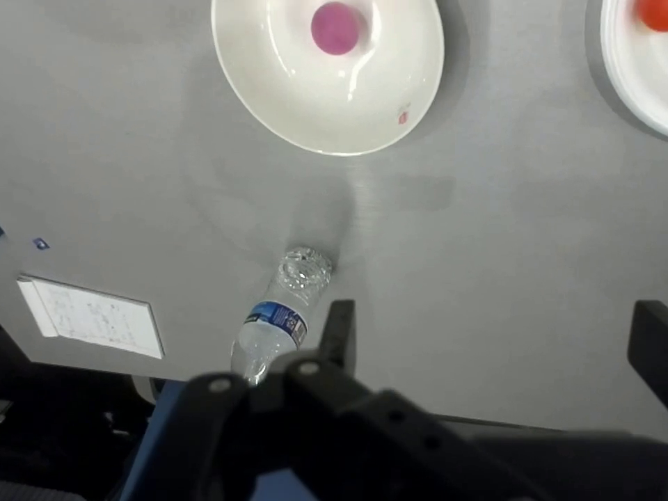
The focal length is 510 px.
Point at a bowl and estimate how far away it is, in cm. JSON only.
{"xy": [334, 115], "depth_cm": 44.7}
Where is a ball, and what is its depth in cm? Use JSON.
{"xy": [334, 28], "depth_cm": 39.9}
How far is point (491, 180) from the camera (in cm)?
50.5
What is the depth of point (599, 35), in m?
0.396
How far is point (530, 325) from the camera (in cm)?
62.6
